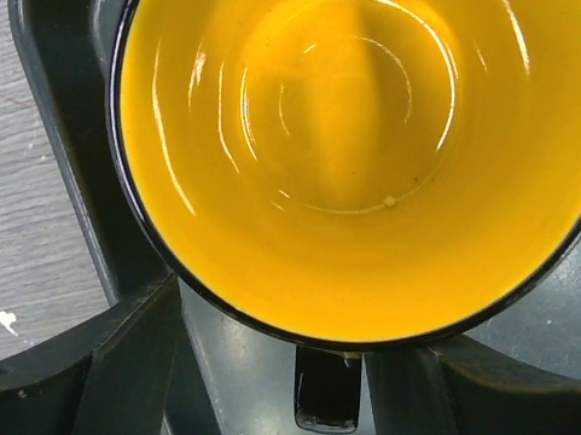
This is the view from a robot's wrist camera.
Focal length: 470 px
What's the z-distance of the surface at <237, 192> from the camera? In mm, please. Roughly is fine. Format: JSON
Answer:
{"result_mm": 125}
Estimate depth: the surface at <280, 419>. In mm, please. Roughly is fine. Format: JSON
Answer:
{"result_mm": 198}
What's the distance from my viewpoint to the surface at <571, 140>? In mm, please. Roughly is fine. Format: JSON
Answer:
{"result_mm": 94}
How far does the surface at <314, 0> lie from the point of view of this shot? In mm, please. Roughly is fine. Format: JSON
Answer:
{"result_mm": 131}
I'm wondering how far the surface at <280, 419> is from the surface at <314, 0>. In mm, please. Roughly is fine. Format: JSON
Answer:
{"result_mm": 160}
